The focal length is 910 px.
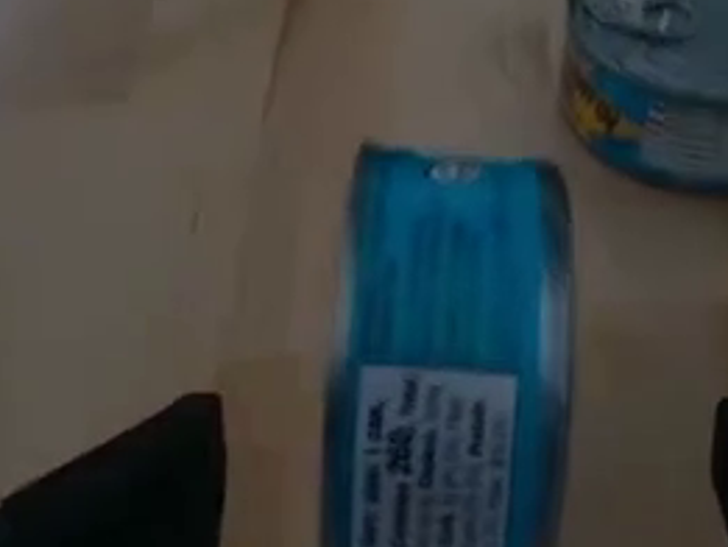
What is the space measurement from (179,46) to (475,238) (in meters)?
0.22

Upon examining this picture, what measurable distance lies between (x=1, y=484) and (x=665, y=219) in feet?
0.60

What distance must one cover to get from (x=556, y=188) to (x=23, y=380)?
0.15 m

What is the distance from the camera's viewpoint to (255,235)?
25.4 centimetres

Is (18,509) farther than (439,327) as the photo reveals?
No

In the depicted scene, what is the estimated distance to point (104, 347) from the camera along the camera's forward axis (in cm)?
23.1

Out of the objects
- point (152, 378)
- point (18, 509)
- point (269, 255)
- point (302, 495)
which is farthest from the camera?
point (269, 255)

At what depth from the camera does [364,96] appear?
0.29m

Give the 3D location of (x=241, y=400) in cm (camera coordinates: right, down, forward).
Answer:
(-2.9, 3.0, 21.8)

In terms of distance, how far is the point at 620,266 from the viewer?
238 mm

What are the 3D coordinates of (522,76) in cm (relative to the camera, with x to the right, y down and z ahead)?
(5.2, -6.4, 29.5)

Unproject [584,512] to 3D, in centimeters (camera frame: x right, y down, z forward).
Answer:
(4.8, 5.1, 19.2)

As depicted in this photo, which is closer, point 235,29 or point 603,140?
point 603,140

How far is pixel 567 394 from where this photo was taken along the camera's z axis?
127 millimetres

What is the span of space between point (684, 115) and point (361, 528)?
158mm

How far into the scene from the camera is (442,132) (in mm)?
279

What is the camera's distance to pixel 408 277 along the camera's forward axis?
130 mm

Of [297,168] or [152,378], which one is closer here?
[152,378]

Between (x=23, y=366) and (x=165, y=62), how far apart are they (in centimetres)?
12.8

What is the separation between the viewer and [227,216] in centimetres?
26.0

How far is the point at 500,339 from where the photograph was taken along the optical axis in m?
0.12

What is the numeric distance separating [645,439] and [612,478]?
0.01 m

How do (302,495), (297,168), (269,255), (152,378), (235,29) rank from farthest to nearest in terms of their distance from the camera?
(235,29)
(297,168)
(269,255)
(152,378)
(302,495)
